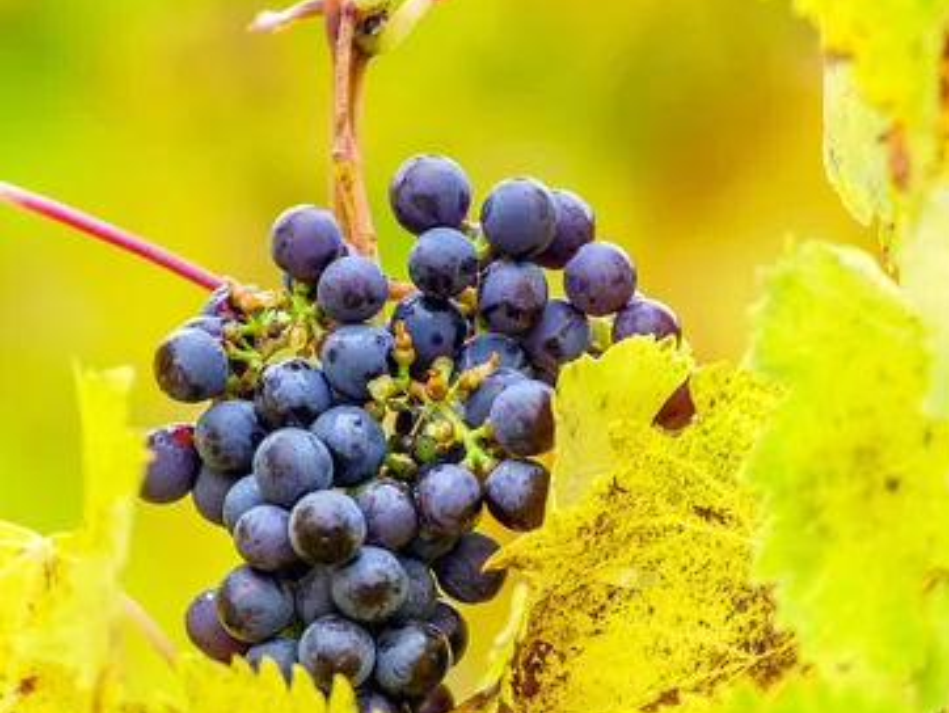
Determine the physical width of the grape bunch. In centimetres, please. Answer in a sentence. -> The grape bunch measures 11.3 cm across.
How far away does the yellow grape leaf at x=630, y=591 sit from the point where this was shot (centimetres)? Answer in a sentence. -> Looking through the camera, the yellow grape leaf at x=630, y=591 is about 62.4 cm away.
